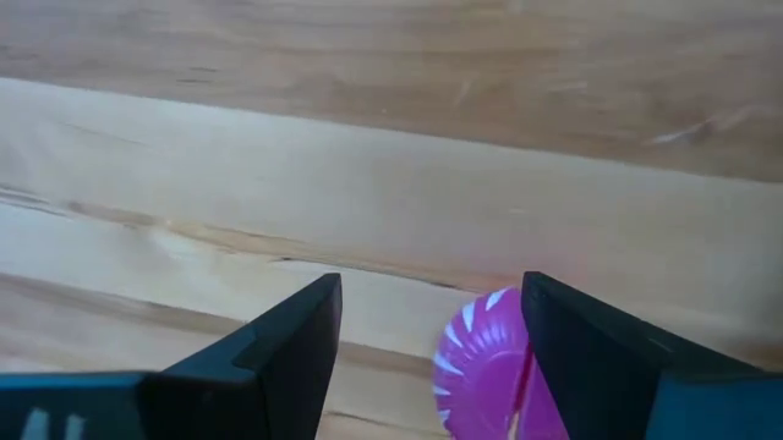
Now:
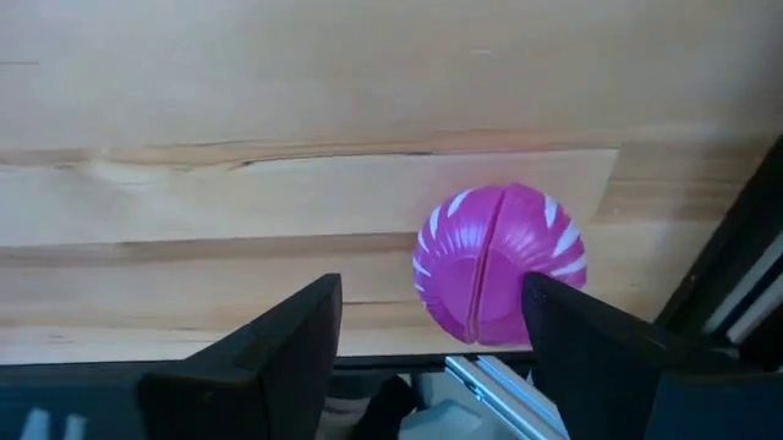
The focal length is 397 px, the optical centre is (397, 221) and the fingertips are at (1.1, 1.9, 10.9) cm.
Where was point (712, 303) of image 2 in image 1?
out of view
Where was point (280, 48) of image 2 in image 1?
[341, 171]
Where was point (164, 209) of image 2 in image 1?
[198, 282]
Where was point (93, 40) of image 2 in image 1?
[196, 137]
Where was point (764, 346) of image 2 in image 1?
out of view
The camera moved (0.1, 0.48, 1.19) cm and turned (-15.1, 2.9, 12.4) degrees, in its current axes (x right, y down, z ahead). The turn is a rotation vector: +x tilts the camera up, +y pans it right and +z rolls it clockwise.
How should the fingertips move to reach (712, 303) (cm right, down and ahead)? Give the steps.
Same point in image 1: out of view, so can't triangulate
Depth: about 16.3 cm
Right of the camera: about 13.1 cm
Down from the camera: about 3.4 cm
From the fingertips = (right, down, depth) - fingertips = (13.1, 3.4, 16.3) - (1.1, 1.9, 10.9) = (12.0, 1.5, 5.4) cm
Between the fingers? no
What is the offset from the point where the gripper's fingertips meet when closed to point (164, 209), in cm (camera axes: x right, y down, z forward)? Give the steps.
Same point in image 1: (198, 282)
Lens distortion: small
With the camera's turn undone = (198, 282) rotated by (15.1, -2.9, -12.4) degrees = (183, 222)
Disparity in x = 183 - 164 = 19 px
Pixels from centre = 183 - 397 = -214 px
Depth = (focal length * move right - pixels from centre * move ahead) / disparity = (397 * 0.1 - (-214) * 1.19) / 19 = (39.7 - (-254.66)) / 19 = 294.36 / 19 = 15.5 cm
Right of the camera = (x - centre x) * depth / focal length = (164 - 397) * 15.5 / 397 = -9.1 cm
Down from the camera = (y - centre y) * depth / focal length = (209 - 221) * 15.5 / 397 = -0.5 cm
From the fingertips = (right, down, depth) - fingertips = (-9.1, -0.5, 15.5) - (1.1, 1.9, 10.9) = (-10.2, -2.4, 4.6) cm
Between the fingers? no
